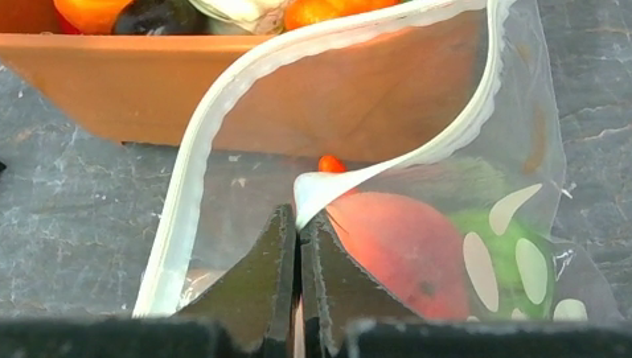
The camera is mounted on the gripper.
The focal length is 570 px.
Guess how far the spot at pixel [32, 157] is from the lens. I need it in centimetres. 52.7
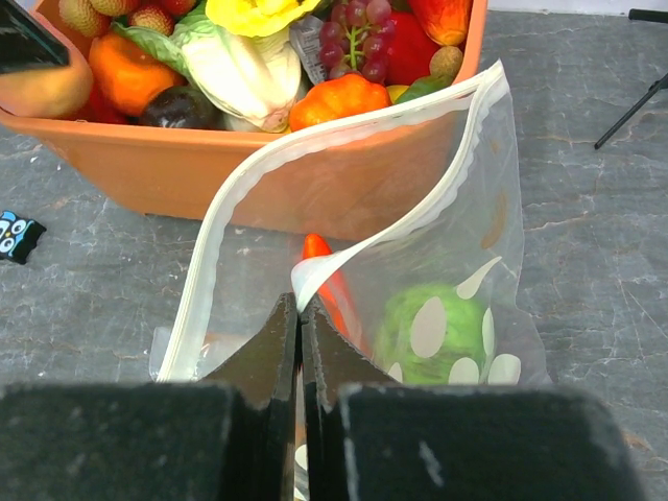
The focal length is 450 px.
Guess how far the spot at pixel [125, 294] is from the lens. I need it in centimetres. 42.8
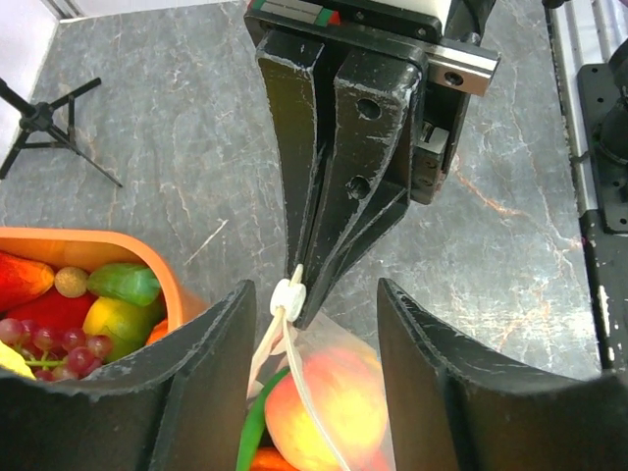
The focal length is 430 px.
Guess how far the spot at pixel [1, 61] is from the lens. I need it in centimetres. 59.9
